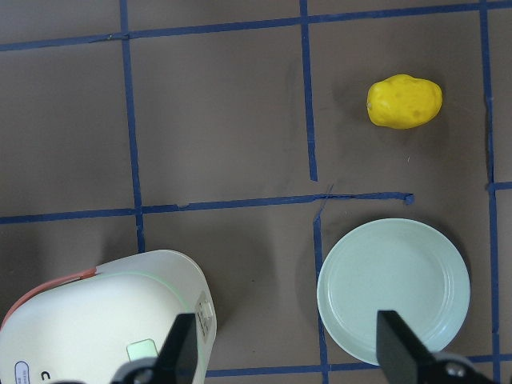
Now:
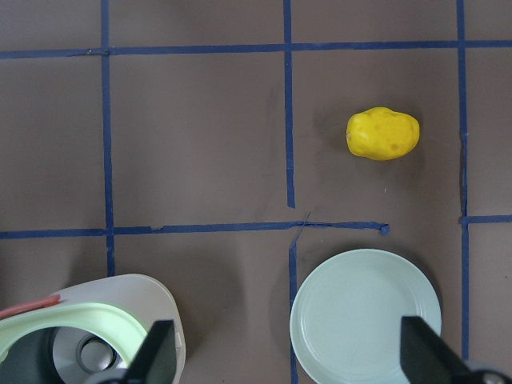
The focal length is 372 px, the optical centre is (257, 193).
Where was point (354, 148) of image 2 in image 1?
[376, 117]
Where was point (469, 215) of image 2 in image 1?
[496, 182]
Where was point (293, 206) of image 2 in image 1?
[315, 179]
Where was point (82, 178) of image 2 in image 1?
[109, 160]
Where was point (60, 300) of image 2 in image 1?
[97, 272]
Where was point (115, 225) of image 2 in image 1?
[143, 204]
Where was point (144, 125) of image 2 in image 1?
[166, 105]
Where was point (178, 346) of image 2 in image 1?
[210, 316]
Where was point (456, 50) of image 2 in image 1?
[477, 12]
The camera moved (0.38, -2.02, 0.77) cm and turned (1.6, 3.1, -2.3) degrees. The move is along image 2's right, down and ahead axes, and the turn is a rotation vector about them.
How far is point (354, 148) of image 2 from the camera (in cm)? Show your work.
Same point in image 1: (376, 117)
Lens distortion: small
With the camera's turn undone = (376, 117) rotated by (-1.6, -3.1, 2.3) degrees = (356, 133)
Shift in y = 133 - 148 = -15 px
Pixels from centre = 133 - 193 = -60 px
Depth = (focal length * move down - pixels from centre * move ahead) / shift = (372 * (-2.02) - (-60) * 0.77) / (-15) = (-751.44 - (-46.2)) / (-15) = -705.24 / (-15) = 47.0 cm
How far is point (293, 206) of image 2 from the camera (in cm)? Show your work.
Same point in image 1: (315, 179)
Lens distortion: small
With the camera's turn undone = (315, 179) rotated by (-1.6, -3.1, 2.3) degrees = (295, 191)
Shift in y = 191 - 206 = -15 px
Pixels from centre = 191 - 193 = -2 px
Depth = (focal length * move down - pixels from centre * move ahead) / shift = (372 * (-2.02) - (-2) * 0.77) / (-15) = (-751.44 - (-1.54)) / (-15) = -749.9 / (-15) = 50.0 cm
